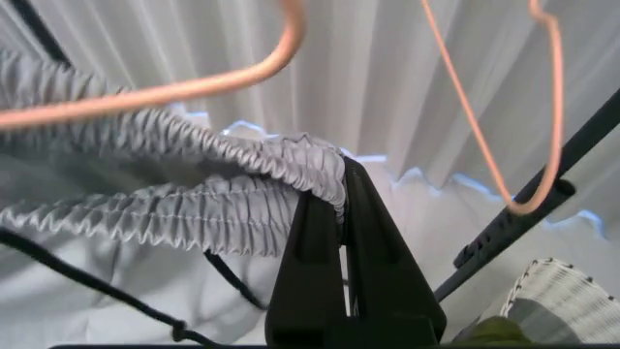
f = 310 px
> Less than 0.74 meters from the camera: is that where the spot at pixel x=238, y=111 is?
A: No
B: Yes
A
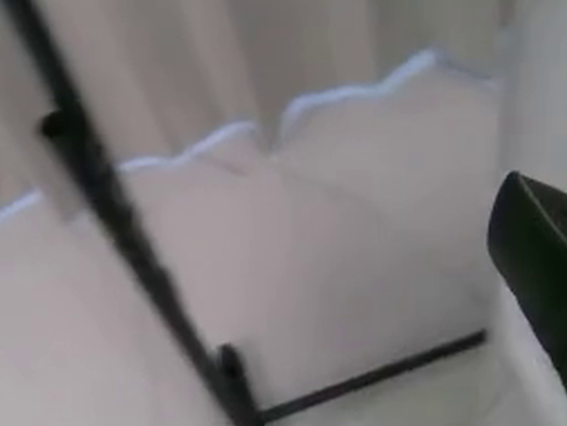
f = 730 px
> Less than 0.7 meters from the camera: is that where the spot at pixel x=238, y=397 is?
A: No
B: Yes
A
